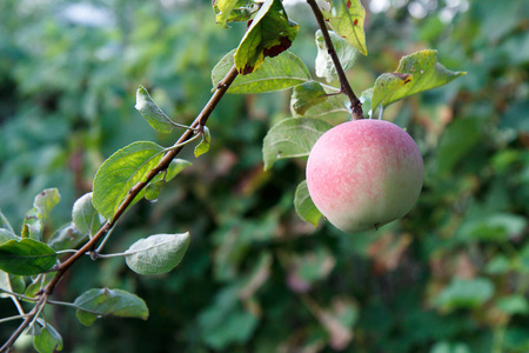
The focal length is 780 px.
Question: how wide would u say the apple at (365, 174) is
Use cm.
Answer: 7.1

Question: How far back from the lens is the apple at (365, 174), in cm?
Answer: 46.5

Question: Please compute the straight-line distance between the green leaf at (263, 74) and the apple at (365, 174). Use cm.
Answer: 9.3

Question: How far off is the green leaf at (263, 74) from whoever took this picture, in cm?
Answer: 49.7

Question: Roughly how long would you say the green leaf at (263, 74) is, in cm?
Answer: 6.1

